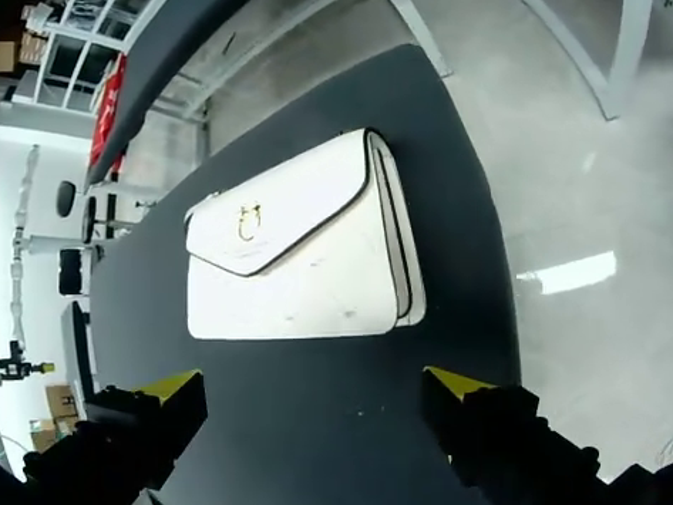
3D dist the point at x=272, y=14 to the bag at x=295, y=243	2230 millimeters
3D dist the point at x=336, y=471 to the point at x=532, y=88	1156 millimeters
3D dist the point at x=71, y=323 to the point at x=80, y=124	2808 millimeters
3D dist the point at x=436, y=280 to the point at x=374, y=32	1397 millimeters
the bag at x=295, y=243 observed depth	184 millimeters
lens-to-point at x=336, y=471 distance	228 millimeters
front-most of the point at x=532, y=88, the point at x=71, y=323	the point at x=532, y=88
